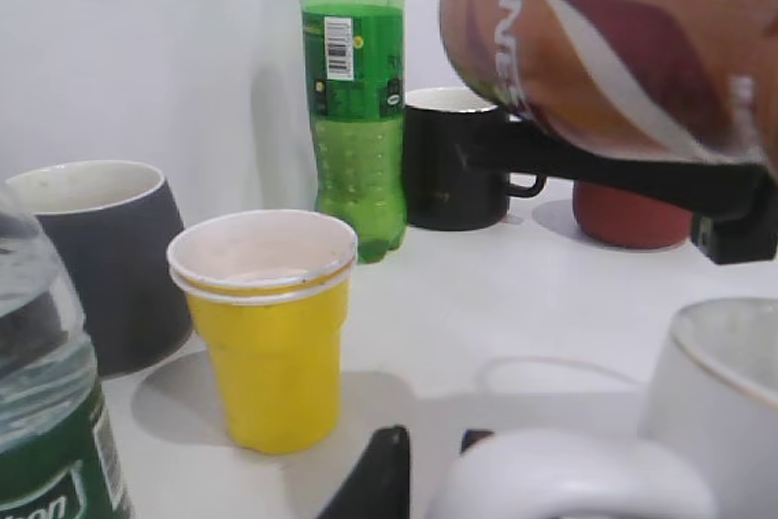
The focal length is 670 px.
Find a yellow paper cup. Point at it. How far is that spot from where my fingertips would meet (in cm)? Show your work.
Where the fingertips would meet: pixel (430, 472), depth ≈ 12.0 cm
Yellow paper cup: pixel (265, 327), depth ≈ 24.1 cm
Forward = object depth - fingertip depth = 24.1 - 12.0 = 12.1 cm
Right of the fingertips ≈ -5.7 cm
Down from the fingertips ≈ -2.0 cm
Straight-line distance = √(forward² + right² + down²) = √(12.1² + (-5.7)² + (-2.0)²) = 13.5 cm
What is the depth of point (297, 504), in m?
0.251
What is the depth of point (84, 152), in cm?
40.1
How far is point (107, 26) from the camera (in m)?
0.385
